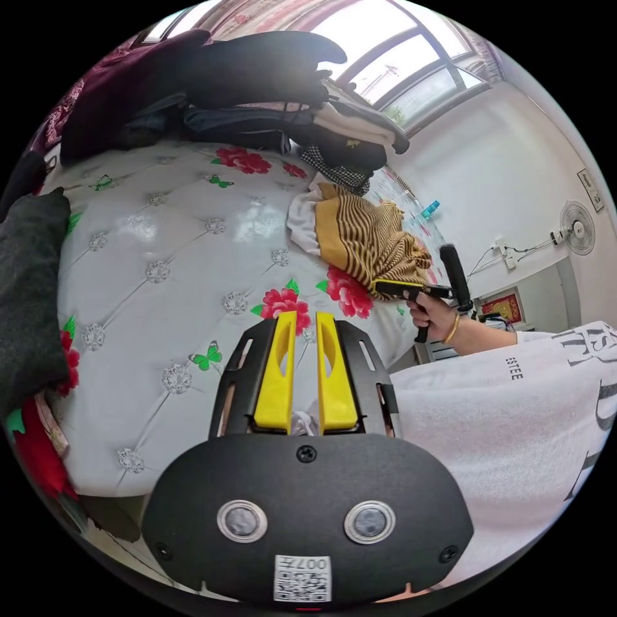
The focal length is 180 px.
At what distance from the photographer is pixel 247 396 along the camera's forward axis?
0.067 metres

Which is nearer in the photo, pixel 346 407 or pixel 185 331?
pixel 346 407

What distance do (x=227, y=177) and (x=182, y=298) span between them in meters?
0.248

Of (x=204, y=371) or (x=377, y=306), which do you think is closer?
(x=204, y=371)

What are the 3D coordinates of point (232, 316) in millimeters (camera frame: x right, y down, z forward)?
(-88, 4, 197)

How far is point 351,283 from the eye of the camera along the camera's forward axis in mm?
333

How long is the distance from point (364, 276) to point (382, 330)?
11.2 centimetres

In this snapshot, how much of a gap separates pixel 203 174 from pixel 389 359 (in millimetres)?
497

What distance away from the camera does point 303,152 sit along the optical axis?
41.6 cm

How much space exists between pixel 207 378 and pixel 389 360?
31.8cm

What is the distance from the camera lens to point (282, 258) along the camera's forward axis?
26.4 centimetres

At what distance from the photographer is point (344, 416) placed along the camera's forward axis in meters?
0.062

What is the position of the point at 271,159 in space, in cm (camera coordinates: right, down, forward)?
(-9.6, -38.3, 35.1)

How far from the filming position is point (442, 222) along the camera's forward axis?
1.280 m

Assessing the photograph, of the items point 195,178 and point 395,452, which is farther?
point 195,178

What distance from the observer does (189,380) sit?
5.84 inches

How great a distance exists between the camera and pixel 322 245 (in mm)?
312

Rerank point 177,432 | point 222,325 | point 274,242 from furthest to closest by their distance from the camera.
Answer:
point 274,242, point 222,325, point 177,432

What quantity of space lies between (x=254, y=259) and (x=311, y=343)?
0.454ft

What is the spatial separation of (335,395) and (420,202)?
200.5cm

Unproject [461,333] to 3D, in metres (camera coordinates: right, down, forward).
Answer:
(0.291, 0.040, 0.274)

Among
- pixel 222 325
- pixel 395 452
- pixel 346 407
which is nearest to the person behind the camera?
pixel 395 452

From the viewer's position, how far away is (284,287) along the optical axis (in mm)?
249
